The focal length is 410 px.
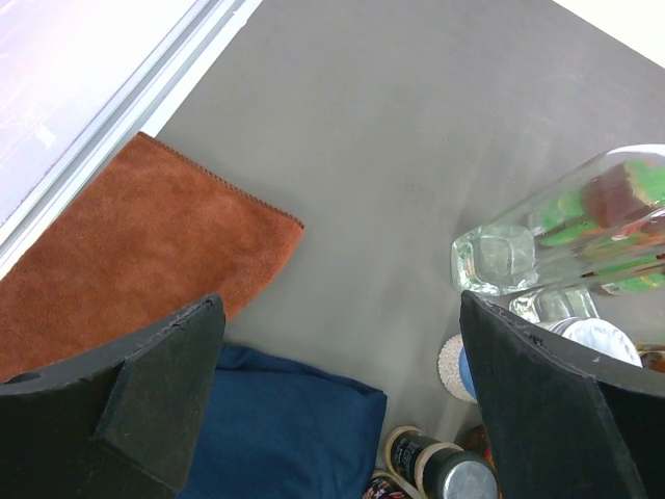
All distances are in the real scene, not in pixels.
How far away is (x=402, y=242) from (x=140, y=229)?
226 millimetres

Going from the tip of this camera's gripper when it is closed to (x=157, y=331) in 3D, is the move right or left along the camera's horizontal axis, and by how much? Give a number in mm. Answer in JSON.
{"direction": "left", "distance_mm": 48}

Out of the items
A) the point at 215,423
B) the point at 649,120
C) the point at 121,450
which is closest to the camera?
the point at 121,450

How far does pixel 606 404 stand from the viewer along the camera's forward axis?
0.065 metres

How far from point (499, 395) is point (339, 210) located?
281mm

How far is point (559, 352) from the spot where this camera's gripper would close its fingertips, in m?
0.077

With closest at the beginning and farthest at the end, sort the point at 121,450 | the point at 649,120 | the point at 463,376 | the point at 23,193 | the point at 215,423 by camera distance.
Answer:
the point at 121,450, the point at 215,423, the point at 463,376, the point at 23,193, the point at 649,120

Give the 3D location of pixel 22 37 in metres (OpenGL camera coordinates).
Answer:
(-0.222, 0.149, -0.283)

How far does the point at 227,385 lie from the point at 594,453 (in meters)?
0.257

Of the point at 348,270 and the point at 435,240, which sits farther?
the point at 435,240

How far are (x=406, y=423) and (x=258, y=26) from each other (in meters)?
0.406

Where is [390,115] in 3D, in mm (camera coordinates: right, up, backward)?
(54, 137, -415)

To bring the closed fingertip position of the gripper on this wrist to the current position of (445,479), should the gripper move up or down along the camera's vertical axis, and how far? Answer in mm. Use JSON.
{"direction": "down", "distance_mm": 113}

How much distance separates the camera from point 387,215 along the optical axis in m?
0.385

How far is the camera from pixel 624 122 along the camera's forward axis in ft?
1.570

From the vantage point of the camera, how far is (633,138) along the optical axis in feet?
1.557

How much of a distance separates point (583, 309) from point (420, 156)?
0.204 metres

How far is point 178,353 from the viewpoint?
4.28 inches

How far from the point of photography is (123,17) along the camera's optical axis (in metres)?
0.356

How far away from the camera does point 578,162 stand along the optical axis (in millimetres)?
449

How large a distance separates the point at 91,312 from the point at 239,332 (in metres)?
0.111

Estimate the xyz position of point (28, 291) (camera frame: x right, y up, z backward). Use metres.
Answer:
(-0.232, -0.031, -0.300)

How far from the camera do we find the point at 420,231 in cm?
38.8

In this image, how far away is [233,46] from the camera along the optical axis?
399 mm

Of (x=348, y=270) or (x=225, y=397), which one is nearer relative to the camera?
(x=225, y=397)

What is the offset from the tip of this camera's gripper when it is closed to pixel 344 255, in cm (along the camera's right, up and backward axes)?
(0.5, 1.5, -21.7)

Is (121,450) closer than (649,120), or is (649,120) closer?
(121,450)
